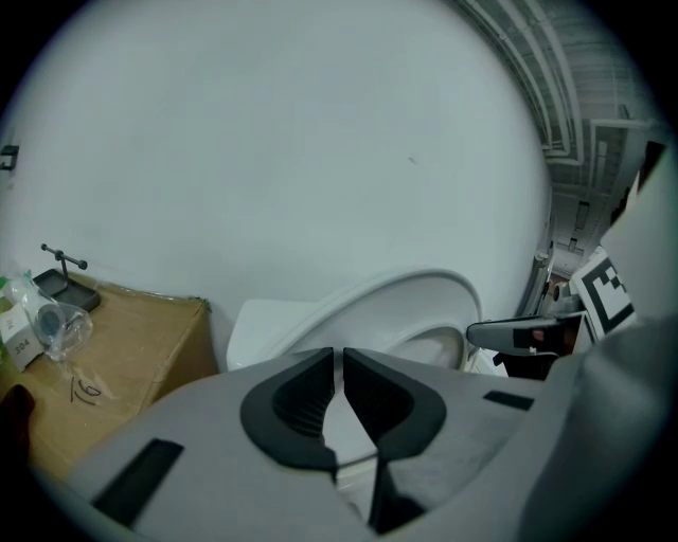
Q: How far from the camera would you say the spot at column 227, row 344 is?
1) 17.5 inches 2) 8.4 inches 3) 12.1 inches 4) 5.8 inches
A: 3)
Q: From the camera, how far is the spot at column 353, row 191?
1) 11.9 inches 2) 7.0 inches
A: 1)
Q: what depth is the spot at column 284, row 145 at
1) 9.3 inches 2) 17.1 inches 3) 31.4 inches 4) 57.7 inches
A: 1)
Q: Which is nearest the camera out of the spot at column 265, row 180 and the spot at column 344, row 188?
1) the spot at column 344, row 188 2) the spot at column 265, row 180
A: 2)
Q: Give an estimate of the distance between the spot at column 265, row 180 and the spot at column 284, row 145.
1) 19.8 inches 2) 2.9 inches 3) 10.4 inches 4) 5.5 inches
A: 2)
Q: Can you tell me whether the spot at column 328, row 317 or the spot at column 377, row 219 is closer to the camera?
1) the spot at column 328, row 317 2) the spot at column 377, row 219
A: 1)
